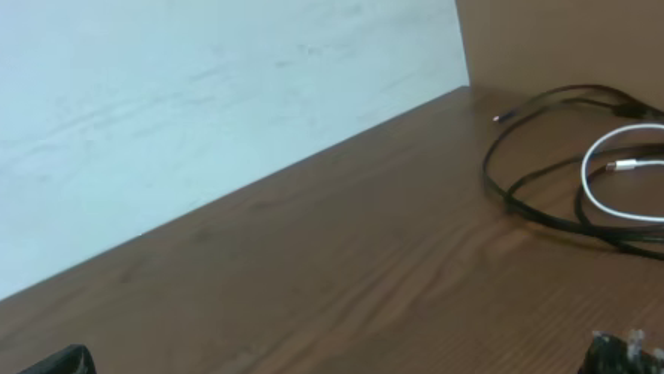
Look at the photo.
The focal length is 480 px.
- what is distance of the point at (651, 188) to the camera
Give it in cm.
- Roughly 41.3 centimeters
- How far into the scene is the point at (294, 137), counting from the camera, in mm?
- Roughly 664 millimeters
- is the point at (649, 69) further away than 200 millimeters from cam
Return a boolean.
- True
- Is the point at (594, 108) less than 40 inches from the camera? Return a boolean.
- True
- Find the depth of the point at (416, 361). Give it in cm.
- Roughly 31.4 centimeters
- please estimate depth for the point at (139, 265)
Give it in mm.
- Roughly 531 millimeters
